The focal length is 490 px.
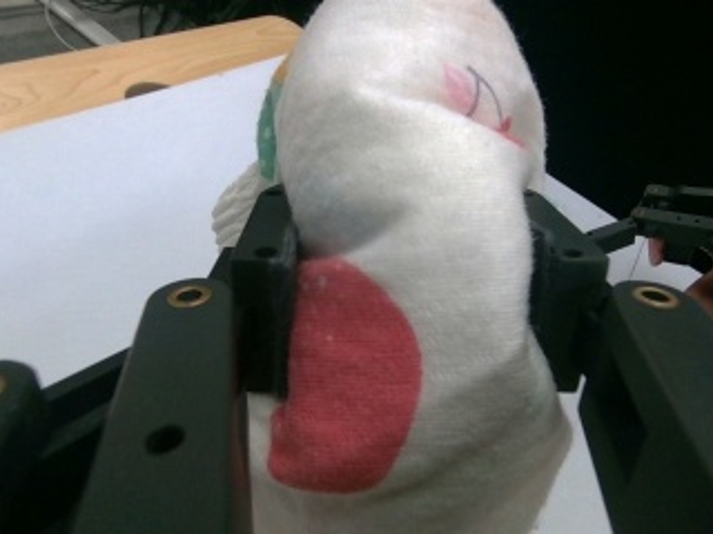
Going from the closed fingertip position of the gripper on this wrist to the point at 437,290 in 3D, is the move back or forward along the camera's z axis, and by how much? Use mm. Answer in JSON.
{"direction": "back", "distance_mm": 29}

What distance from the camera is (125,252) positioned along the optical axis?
0.28 meters

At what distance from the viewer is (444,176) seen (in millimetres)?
81

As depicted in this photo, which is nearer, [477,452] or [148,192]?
[477,452]

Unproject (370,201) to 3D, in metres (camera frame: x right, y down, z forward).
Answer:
(0.002, -0.011, 0.082)

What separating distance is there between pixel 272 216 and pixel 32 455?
54 millimetres

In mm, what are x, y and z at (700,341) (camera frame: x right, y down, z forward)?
(48, 10, 66)

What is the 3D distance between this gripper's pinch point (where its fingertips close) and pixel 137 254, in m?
0.22

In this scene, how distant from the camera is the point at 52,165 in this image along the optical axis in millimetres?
306

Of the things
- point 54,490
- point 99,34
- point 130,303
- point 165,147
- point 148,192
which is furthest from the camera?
point 99,34

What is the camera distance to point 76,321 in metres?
0.24

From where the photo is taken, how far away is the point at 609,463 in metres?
0.07

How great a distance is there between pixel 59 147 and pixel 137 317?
14.4 centimetres

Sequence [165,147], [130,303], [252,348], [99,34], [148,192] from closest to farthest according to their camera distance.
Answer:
[252,348]
[130,303]
[148,192]
[165,147]
[99,34]

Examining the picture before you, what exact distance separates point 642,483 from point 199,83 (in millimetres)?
430

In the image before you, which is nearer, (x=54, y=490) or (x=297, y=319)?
(x=54, y=490)

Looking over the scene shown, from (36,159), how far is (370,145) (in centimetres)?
30.5

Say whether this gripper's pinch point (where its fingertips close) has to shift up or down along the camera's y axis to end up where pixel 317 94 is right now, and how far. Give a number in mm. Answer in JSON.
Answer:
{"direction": "up", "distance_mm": 27}

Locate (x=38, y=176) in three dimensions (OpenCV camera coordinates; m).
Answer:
(-0.194, -0.055, 0.297)

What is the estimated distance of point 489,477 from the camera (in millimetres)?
82

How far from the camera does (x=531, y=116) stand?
106 mm

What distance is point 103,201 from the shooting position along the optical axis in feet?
0.99

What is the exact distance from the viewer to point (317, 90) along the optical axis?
0.288 ft

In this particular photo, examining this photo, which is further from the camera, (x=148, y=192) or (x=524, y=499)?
(x=148, y=192)

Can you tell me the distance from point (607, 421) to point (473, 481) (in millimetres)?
24

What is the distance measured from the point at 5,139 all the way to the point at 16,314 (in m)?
0.14

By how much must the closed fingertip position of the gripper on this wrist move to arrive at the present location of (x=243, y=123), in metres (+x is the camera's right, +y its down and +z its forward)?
(-0.098, -0.112, 0.287)
